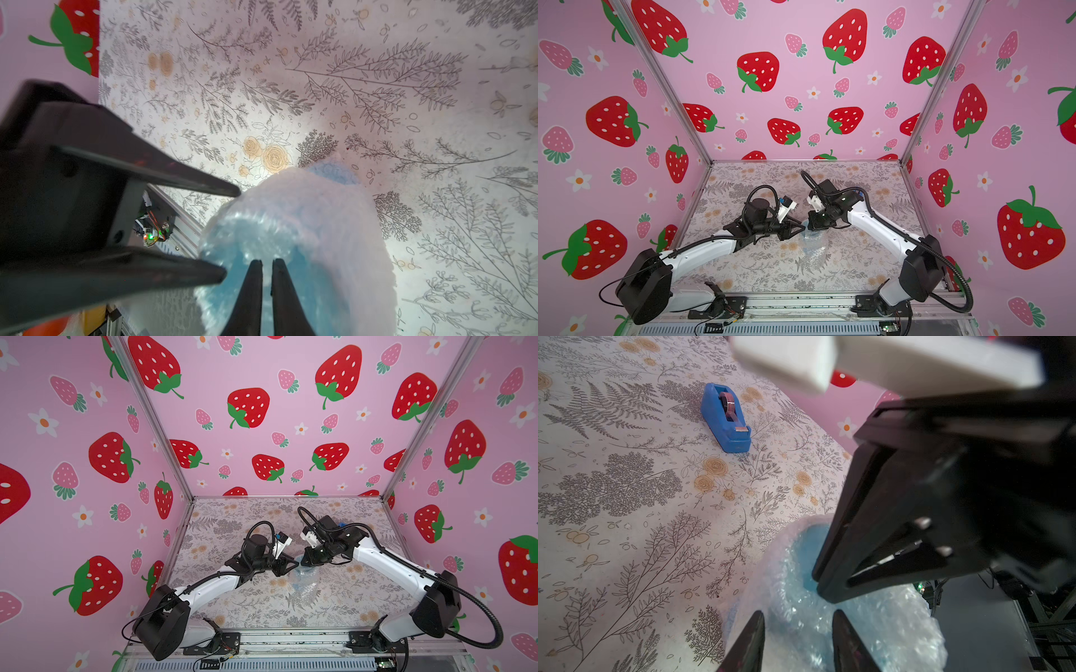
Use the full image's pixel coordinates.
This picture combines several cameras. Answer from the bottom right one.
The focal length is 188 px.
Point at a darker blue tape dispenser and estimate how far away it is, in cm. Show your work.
Location: (724, 420)
Endpoints: (708, 425), (742, 411)
Span in the image = √((742 - 708)² + (425 - 411)²) = 37 px
True span ≈ 6.4 cm
Depth = focal length × true span / span in the image = 188 × 6.4 / 37 = 32.5 cm
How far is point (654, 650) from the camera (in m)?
0.175
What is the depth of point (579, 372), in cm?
27.5
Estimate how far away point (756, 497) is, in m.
0.316
